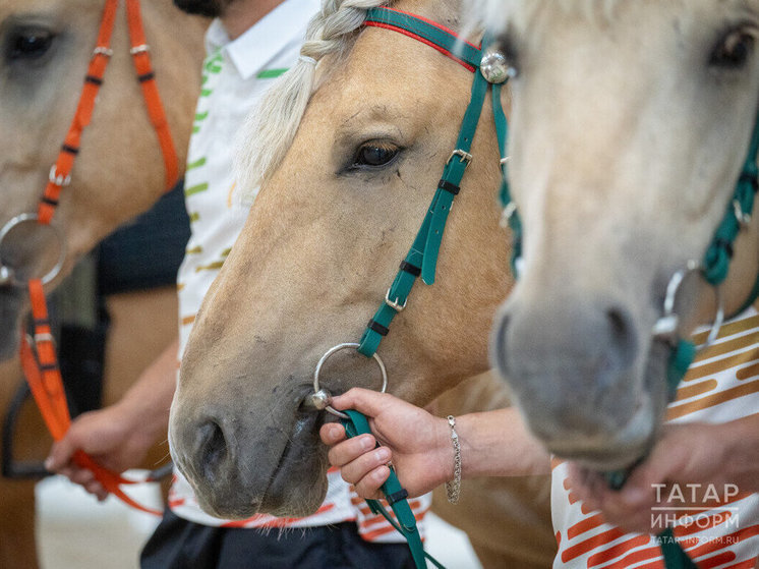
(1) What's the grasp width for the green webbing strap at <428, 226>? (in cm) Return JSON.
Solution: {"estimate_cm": 2}
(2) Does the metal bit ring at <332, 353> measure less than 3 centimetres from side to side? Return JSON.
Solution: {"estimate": false}
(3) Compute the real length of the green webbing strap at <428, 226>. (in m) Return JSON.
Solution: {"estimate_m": 0.29}
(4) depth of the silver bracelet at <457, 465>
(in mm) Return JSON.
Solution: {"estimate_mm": 1304}
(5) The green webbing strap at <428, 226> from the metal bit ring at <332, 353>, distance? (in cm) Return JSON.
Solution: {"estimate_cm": 16}
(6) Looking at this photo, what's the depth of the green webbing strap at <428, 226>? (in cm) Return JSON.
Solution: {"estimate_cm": 133}
